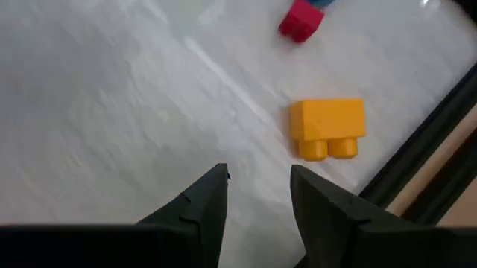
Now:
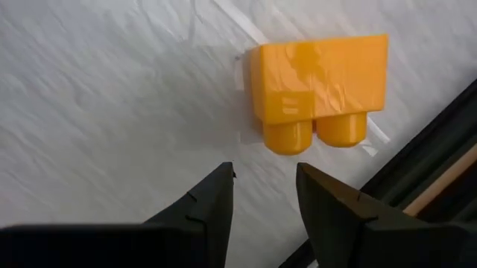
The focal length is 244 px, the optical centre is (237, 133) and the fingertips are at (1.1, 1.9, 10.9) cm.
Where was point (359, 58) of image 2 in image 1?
[348, 109]
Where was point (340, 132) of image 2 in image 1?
[342, 149]
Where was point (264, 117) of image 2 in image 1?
[303, 136]
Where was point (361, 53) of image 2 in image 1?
[349, 106]
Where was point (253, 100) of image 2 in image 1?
[292, 130]
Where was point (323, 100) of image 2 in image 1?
[332, 129]
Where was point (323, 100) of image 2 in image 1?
[331, 129]
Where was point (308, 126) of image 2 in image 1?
[325, 143]
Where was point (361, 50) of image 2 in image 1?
[349, 105]
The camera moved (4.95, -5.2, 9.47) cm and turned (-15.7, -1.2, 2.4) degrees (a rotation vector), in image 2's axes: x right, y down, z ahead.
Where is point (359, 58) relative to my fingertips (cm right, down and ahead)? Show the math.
Match in image 1: (348, 109)
Lens distortion: small
Corrected for the turn = (348, 109) rotated by (15.7, 1.2, -2.4) degrees = (360, 32)
Shift in y = 32 − 58 = -26 px
Pixels from centre = 32 − 133 = -101 px
Depth = (focal length × move down − pixels from centre × move ahead) / shift = (244 × (-5.2) − (-101) × 9.47) / (-26) = (-1268.8 − (-956.47)) / (-26) = -312.33 / (-26) = 12.0 cm
Right of the camera = (x − centre x) × depth / focal length = (359 − 237) × 12.0 / 244 = 6.0 cm
Down from the camera = (y − centre y) × depth / focal length = (58 − 133) × 12.0 / 244 = -3.7 cm
From the fingertips = (right, down, depth) − fingertips = (6.0, -3.7, 12.0) − (1.1, 1.9, 10.9) = (4.9, -5.6, 1.1) cm
Between the fingers? no
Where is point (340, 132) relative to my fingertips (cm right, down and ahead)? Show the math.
Match in image 1: (342, 149)
Lens distortion: small
Corrected for the turn = (342, 149) rotated by (15.7, 1.2, -2.4) degrees = (350, 76)
Shift in y = 76 − 132 = -56 px
Pixels from centre = 76 − 133 = -57 px
Depth = (focal length × move down − pixels from centre × move ahead) / shift = (244 × (-5.2) − (-57) × 9.47) / (-56) = (-1268.8 − (-539.79)) / (-56) = -729.01 / (-56) = 13.0 cm
Right of the camera = (x − centre x) × depth / focal length = (340 − 237) × 13.0 / 244 = 5.5 cm
Down from the camera = (y − centre y) × depth / focal length = (132 − 133) × 13.0 / 244 = -0.1 cm
From the fingertips = (right, down, depth) − fingertips = (5.5, -0.1, 13.0) − (1.1, 1.9, 10.9) = (4.4, -2.0, 2.1) cm
Between the fingers? no
